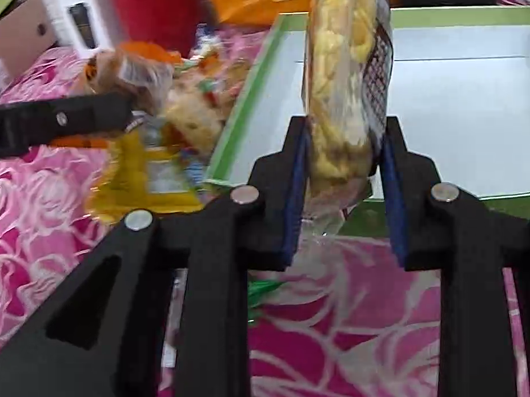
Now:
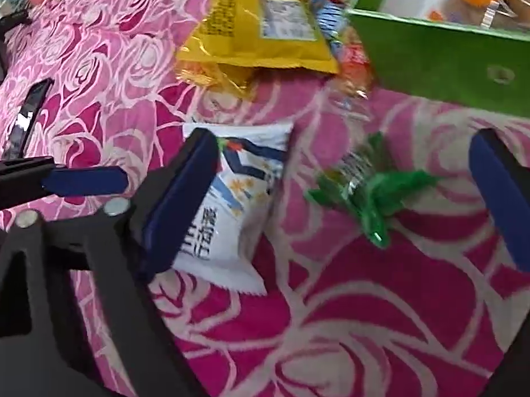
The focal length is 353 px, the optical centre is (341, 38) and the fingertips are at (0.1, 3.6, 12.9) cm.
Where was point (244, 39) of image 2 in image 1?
[137, 194]
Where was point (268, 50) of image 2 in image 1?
[155, 201]
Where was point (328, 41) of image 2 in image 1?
[196, 190]
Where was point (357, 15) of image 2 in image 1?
[213, 183]
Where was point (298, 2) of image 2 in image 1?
[172, 162]
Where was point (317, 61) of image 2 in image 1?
[190, 207]
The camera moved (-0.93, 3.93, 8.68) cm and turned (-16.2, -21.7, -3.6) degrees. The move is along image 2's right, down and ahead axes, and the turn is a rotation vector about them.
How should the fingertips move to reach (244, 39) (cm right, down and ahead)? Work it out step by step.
In image 1: (137, 194)
Lens distortion: too large to triangulate
Estimated depth ≈ 19.1 cm
Right of the camera ≈ -5.4 cm
Down from the camera ≈ 0.1 cm
From the fingertips = (right, down, depth) - fingertips = (-5.4, 0.1, 19.1) - (0.1, 3.6, 12.9) = (-5.5, -3.5, 6.2) cm
Between the fingers? no
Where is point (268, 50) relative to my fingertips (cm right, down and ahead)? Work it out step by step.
In image 1: (155, 201)
Lens distortion: too large to triangulate
Estimated depth ≈ 19.4 cm
Right of the camera = (x - centre x) * depth / focal length = (268 - 341) * 19.4 / 353 = -4.0 cm
Down from the camera = (y - centre y) * depth / focal length = (50 - 38) * 19.4 / 353 = 0.7 cm
From the fingertips = (right, down, depth) - fingertips = (-4.0, 0.7, 19.4) - (0.1, 3.6, 12.9) = (-4.1, -2.9, 6.5) cm
Between the fingers? no
